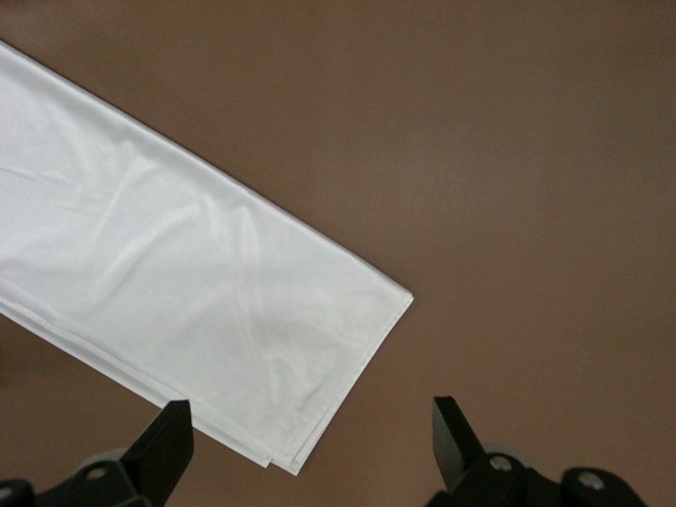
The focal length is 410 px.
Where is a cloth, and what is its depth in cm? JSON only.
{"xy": [189, 295], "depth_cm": 61.0}
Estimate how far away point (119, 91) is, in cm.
59.0
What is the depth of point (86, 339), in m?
0.616
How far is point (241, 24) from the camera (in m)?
0.580
